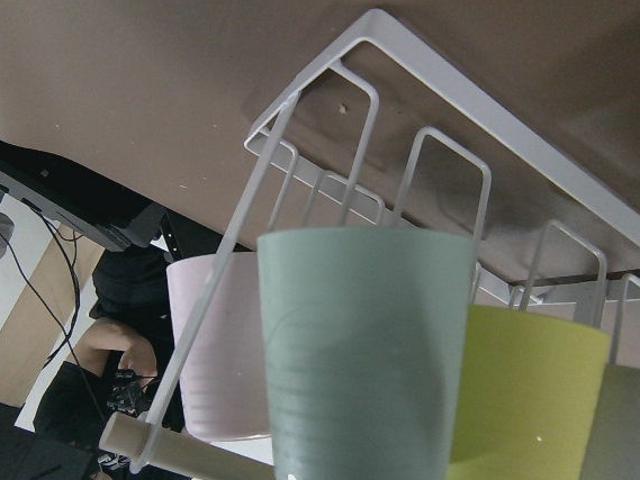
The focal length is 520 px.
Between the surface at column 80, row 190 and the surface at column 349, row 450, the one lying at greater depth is the surface at column 80, row 190.
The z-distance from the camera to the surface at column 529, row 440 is 18 centimeters.
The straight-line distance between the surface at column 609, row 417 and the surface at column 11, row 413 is 101 centimeters.
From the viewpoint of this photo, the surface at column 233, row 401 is 23 centimeters away.
